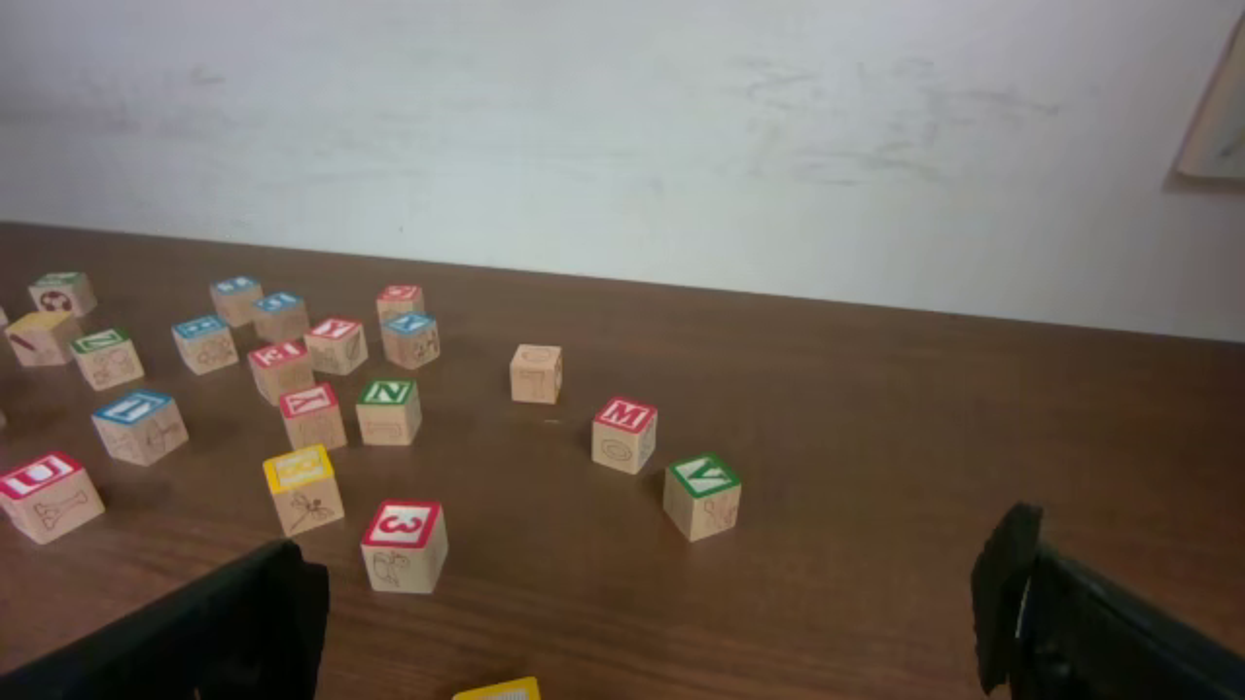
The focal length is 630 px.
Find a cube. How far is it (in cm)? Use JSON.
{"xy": [703, 483], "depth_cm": 32.8}
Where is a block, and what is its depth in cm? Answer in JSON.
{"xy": [403, 537], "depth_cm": 29.0}
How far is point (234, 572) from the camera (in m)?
0.08
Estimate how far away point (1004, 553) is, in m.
0.09
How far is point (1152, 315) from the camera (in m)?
0.56
